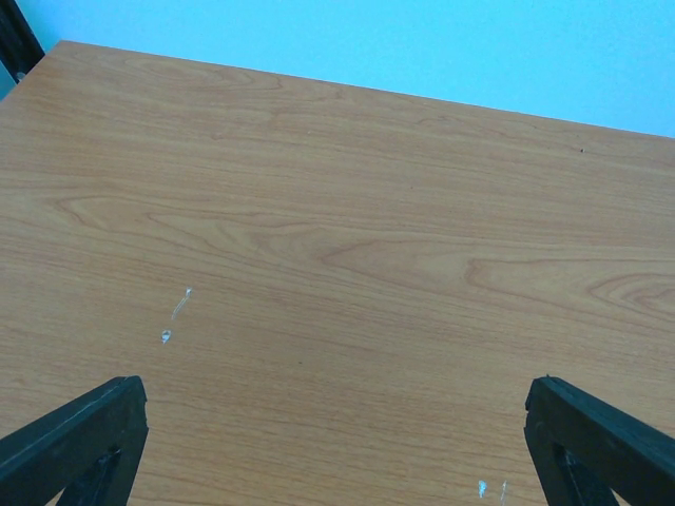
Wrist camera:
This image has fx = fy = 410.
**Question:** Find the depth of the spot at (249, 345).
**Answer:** 10.1 inches

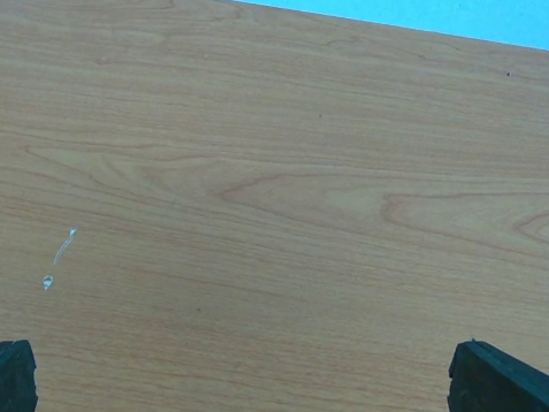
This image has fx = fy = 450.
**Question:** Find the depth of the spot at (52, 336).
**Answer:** 8.9 inches

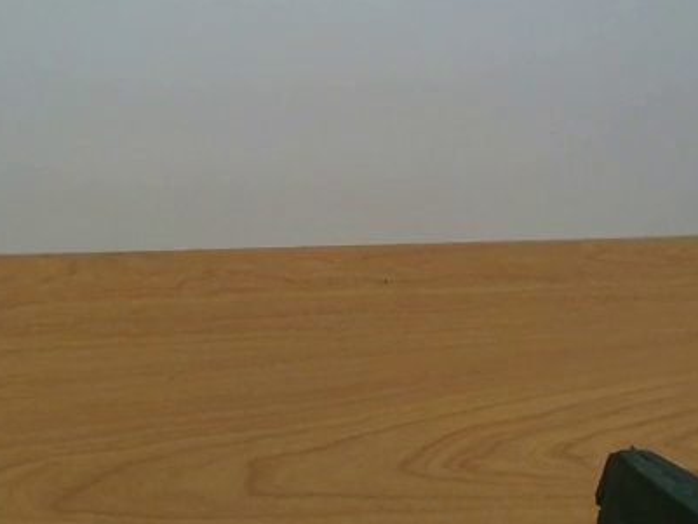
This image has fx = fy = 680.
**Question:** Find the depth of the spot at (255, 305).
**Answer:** 19.1 inches

